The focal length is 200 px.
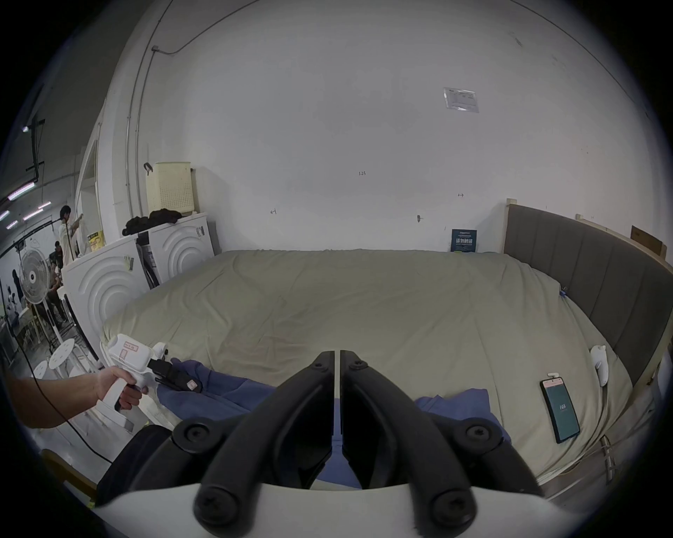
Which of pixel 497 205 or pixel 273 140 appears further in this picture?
pixel 273 140

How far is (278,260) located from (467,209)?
118.7 centimetres

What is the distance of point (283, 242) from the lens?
4.669 ft

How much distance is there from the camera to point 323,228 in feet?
4.285

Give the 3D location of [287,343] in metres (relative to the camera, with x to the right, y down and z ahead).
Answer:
(-0.125, 0.188, 0.470)

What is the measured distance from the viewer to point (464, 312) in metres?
0.508

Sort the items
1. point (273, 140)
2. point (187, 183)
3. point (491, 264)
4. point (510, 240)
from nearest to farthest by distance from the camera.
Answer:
point (491, 264), point (510, 240), point (273, 140), point (187, 183)

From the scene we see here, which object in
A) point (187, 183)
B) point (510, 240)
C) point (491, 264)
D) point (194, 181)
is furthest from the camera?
point (194, 181)

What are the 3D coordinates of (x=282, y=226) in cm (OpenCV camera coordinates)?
(-38.9, -30.9, 137.8)

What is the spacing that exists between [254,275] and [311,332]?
1.759ft

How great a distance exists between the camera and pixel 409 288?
0.678m

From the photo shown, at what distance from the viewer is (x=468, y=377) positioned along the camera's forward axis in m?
0.315

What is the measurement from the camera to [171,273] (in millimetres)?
1056

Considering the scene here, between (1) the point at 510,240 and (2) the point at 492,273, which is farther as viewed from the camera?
(1) the point at 510,240

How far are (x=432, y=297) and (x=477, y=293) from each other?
0.180 metres

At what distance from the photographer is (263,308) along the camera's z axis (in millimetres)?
626

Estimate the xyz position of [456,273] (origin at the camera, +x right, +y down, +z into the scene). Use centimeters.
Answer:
(51.0, 1.7, 75.2)

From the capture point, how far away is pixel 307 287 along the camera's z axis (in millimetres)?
758

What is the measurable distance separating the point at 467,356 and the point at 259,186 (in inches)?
59.45

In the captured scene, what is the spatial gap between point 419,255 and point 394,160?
0.582m

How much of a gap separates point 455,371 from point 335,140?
1283mm

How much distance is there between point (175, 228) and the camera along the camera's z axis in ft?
3.521

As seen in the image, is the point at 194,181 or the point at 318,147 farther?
the point at 194,181
